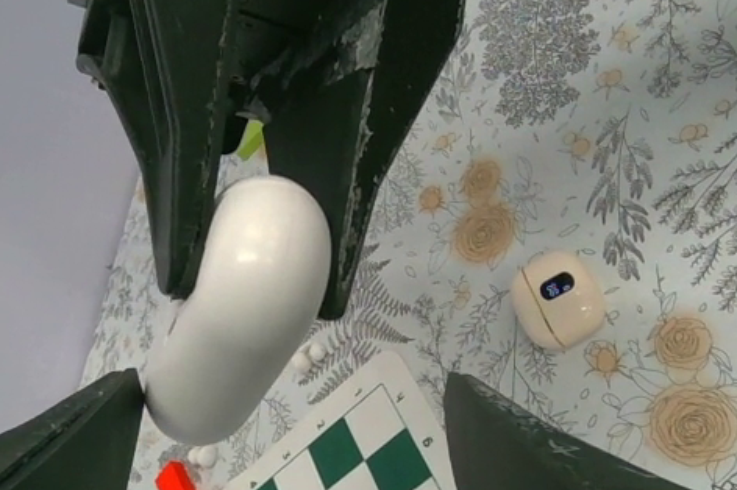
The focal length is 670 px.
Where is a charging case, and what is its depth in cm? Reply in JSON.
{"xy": [249, 312], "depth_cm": 11.8}
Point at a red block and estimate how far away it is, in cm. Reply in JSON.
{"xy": [174, 484], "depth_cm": 54.5}
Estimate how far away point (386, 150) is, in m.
0.138
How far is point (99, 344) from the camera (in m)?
0.730
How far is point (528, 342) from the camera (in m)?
0.391
